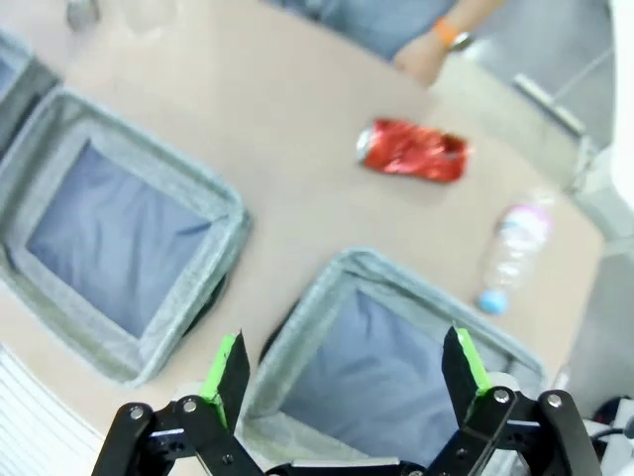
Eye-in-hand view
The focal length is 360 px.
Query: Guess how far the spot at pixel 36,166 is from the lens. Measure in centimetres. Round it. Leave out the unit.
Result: 35
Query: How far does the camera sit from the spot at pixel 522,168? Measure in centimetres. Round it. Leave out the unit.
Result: 44
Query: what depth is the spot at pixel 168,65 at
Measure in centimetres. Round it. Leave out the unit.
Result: 41
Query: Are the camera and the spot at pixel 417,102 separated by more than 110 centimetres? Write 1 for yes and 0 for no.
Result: 0
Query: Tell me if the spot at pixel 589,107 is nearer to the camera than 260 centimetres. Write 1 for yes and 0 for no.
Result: 1
